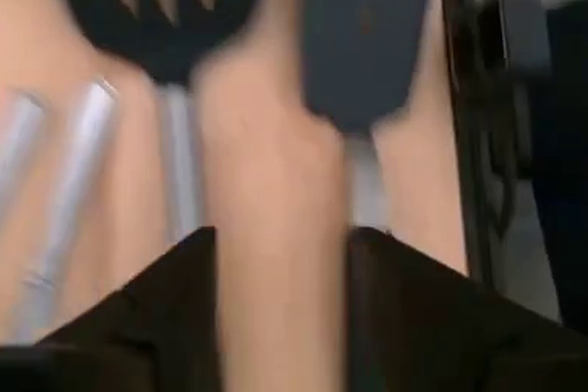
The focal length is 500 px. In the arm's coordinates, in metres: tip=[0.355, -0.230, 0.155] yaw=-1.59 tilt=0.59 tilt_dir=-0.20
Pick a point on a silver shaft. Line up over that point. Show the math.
Silver shaft: pixel (13, 153)
Going straight down, the gripper lands at: (228, 273)
Error right in the image ≈ -0.111 m
Error up in the image ≈ 0.059 m
Image right, in the arm's axes = (cos(yaw), sin(yaw)) = (cos(-1.59), sin(-1.59)) = (-0.019, -1.000)
Image up, in the arm's axes = (-sin(yaw), cos(yaw)) = (1.000, -0.019)
Move = error right · image right + error up · image up = -0.111 · (-0.019, -1.000) + 0.059 · (1.000, -0.019) = (0.061, 0.110) m
Goal = tip + move = (0.355, -0.230) + (0.061, 0.110) = (0.416, -0.120) m
Length of the move = √(0.061² + 0.110²) = 0.126 m
Lined up before moving (within 0.02 m)? 0.126 ≥ 0.02, so no
